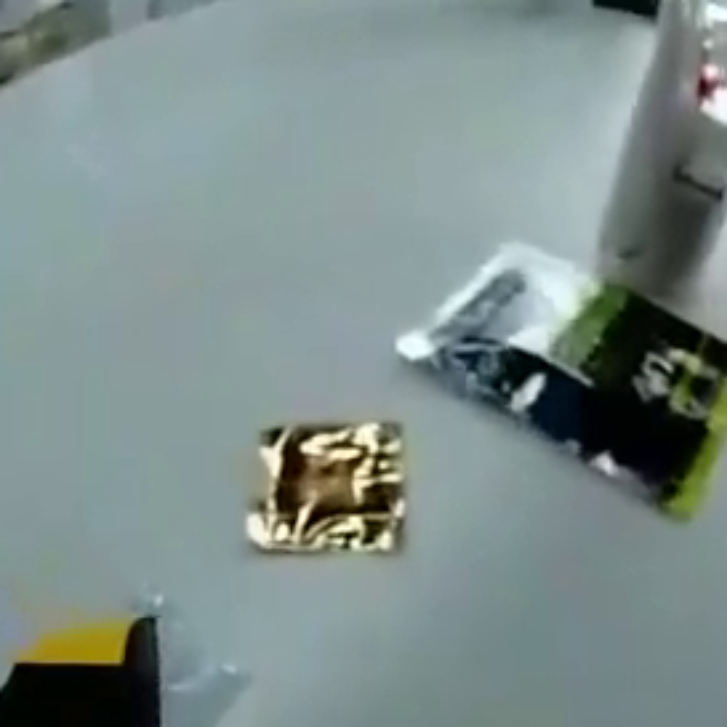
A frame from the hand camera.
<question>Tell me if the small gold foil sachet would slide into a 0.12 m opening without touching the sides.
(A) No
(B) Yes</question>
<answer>B</answer>
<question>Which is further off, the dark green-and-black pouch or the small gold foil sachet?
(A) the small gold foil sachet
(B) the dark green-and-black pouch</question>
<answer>B</answer>
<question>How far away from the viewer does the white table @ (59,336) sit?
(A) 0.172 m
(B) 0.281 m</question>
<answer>B</answer>
